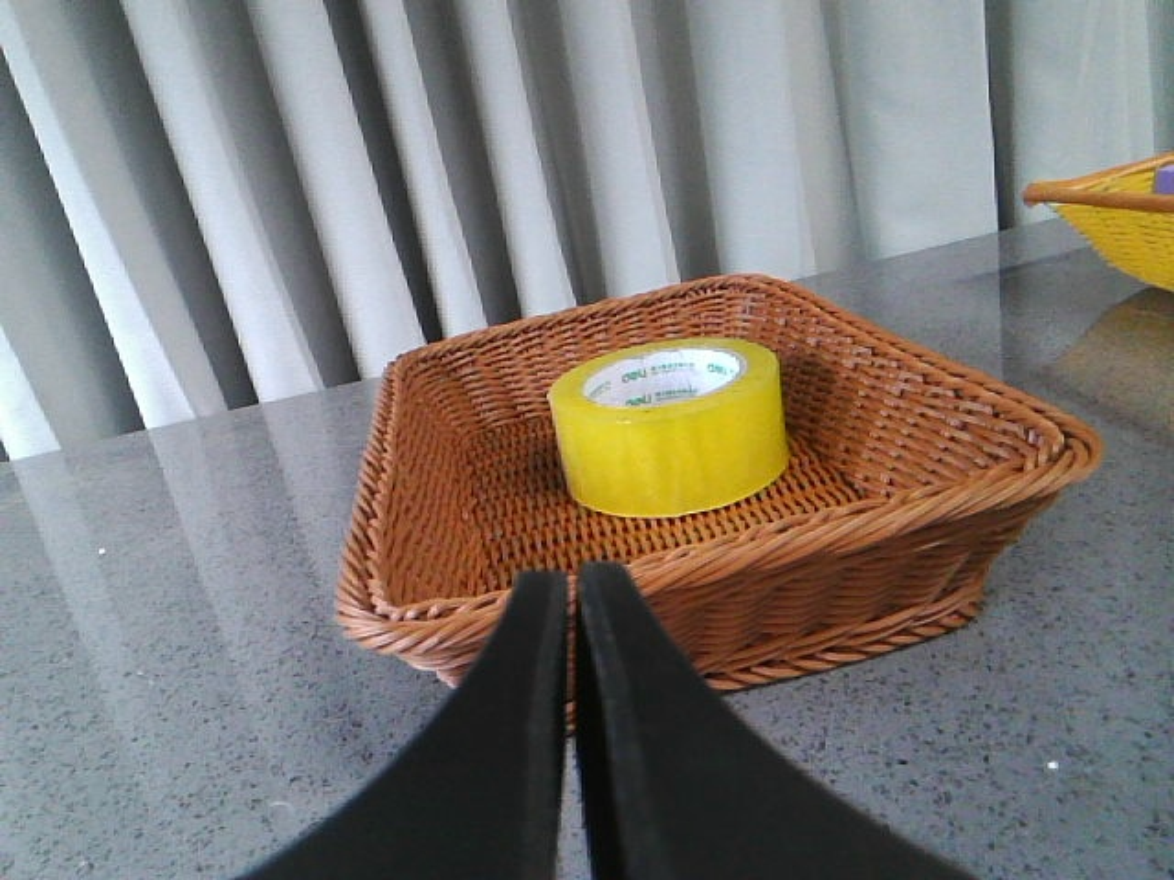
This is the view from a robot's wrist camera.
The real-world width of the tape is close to 10.3 cm.
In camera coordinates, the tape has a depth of 37.5 cm.
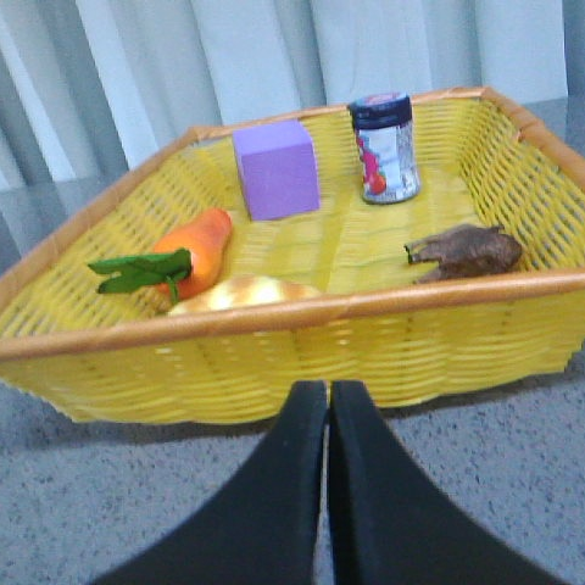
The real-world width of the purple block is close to 6.0 cm.
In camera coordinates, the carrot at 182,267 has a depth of 35.5 cm.
